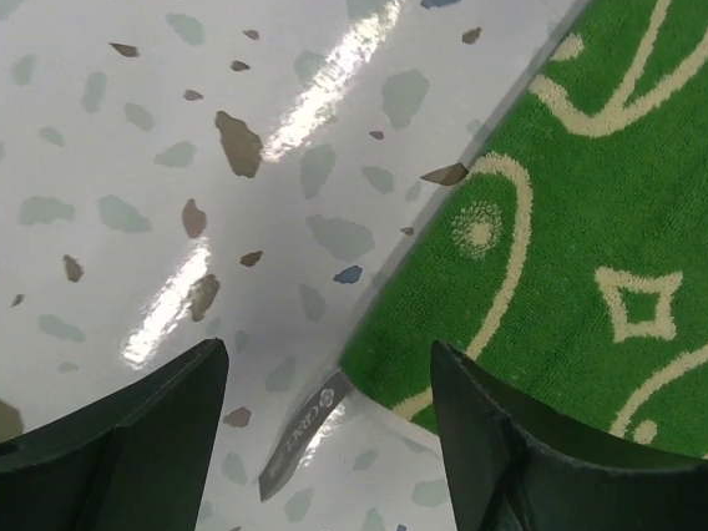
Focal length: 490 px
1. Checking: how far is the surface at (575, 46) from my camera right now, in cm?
approximately 17.3 centimeters
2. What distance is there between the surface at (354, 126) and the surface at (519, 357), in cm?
approximately 11.2 centimeters
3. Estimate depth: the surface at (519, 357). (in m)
approximately 0.197 meters
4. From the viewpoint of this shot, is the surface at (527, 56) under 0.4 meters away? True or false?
true
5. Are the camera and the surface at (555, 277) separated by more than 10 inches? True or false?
false
